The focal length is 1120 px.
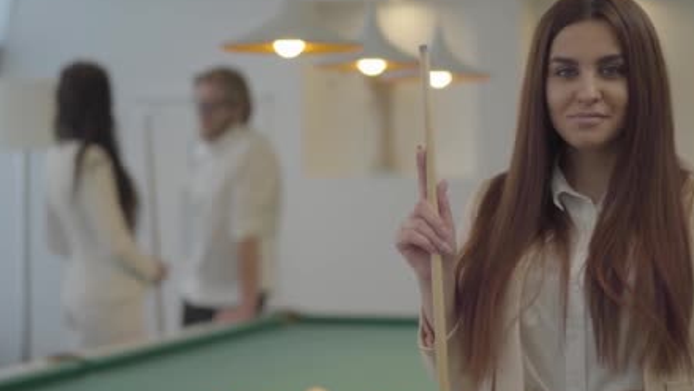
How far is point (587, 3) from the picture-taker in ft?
4.84

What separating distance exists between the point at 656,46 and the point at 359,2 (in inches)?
181

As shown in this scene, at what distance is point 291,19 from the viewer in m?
2.63

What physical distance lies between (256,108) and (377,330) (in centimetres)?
232

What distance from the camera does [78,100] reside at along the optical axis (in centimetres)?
389

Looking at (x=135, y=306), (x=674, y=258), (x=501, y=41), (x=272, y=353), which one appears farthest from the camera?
(x=501, y=41)

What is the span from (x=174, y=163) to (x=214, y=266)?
218cm

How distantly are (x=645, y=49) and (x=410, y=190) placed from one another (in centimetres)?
437

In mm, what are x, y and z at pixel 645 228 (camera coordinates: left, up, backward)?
(-386, -43, -1437)

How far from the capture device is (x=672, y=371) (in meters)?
1.41

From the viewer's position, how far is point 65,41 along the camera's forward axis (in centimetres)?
650

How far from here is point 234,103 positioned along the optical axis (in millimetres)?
4196

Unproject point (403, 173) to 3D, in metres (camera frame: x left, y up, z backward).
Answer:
(-0.30, 0.12, -5.95)

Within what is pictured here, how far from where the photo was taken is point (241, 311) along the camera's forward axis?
13.6 feet

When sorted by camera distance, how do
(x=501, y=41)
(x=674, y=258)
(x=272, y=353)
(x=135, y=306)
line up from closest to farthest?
(x=674, y=258) < (x=272, y=353) < (x=135, y=306) < (x=501, y=41)

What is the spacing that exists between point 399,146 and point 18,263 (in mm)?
2432

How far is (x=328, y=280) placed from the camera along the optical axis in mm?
5962

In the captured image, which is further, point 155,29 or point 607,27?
point 155,29

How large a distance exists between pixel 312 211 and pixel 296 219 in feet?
0.32

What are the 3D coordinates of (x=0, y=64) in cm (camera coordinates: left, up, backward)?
(205, 78, -668)

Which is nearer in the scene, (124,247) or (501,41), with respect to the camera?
(124,247)

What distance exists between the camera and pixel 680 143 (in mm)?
5717

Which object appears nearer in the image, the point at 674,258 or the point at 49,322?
the point at 674,258
